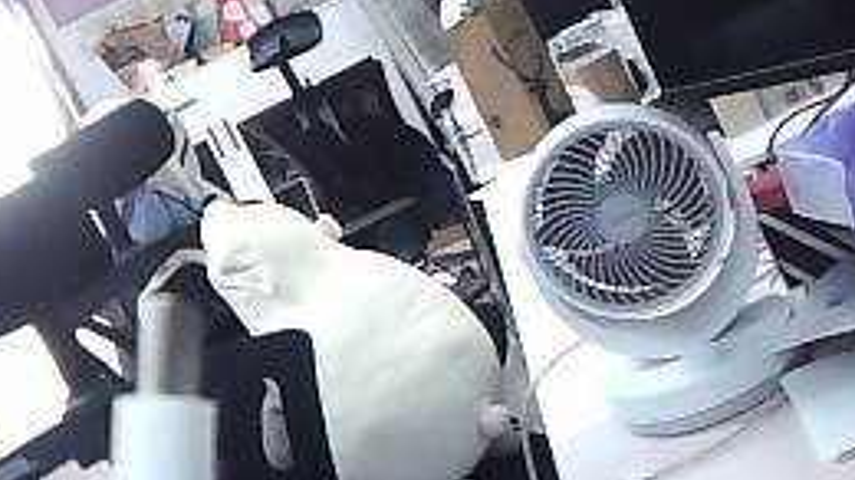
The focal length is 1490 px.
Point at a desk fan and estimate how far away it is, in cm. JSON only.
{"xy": [636, 208], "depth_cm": 144.7}
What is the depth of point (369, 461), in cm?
230.4
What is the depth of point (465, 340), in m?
2.391
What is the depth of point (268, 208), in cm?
239.8
